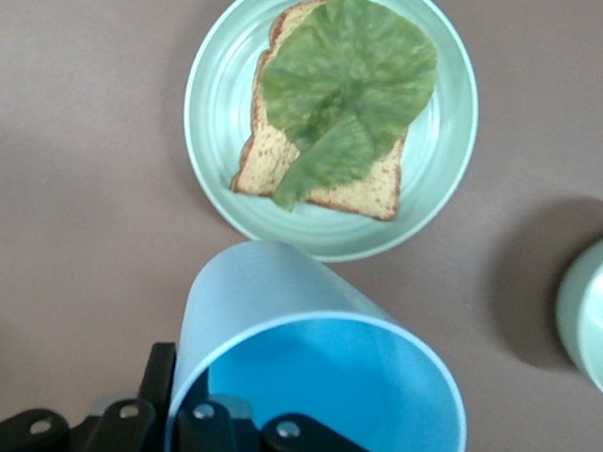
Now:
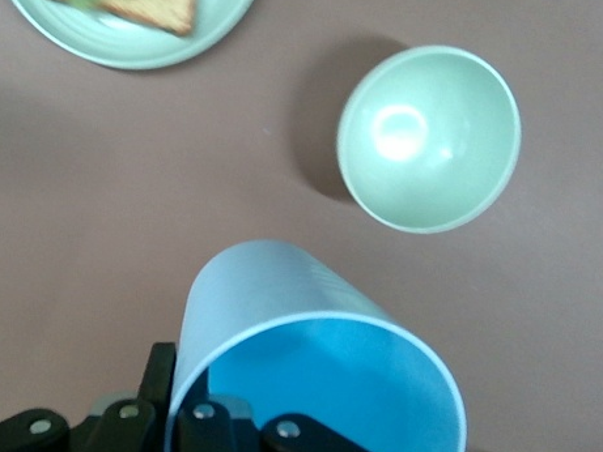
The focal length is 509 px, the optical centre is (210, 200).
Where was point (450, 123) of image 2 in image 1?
out of view
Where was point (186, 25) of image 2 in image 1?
[390, 211]
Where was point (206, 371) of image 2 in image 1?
on the gripper
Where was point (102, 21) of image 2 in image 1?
[296, 210]
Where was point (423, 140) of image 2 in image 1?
out of view
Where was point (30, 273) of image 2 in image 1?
out of view
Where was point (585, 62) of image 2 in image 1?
out of view
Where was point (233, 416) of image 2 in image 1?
on the gripper
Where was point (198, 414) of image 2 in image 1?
on the gripper
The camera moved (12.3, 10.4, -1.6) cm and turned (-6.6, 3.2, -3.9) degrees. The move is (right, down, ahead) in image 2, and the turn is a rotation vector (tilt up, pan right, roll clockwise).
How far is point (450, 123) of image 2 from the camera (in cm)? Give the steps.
Same point in image 1: out of view, so can't triangulate
Depth ≈ 40.2 cm
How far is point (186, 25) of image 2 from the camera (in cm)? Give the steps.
Same point in image 1: (390, 211)
Lens distortion: small
With the camera's turn undone = (390, 211) rotated by (6.6, -3.2, 3.9) degrees = (360, 164)
Disparity in x = 360 - 186 = 174 px
Pixels from centre = 360 - 210 = 150 px
Depth = (focal length · move right - pixels from centre · move ahead) / disparity = (509 · 12.3 - 150 · (-1.6)) / 174 = (6260.7 - (-240)) / 174 = 6500.7 / 174 = 37.4 cm
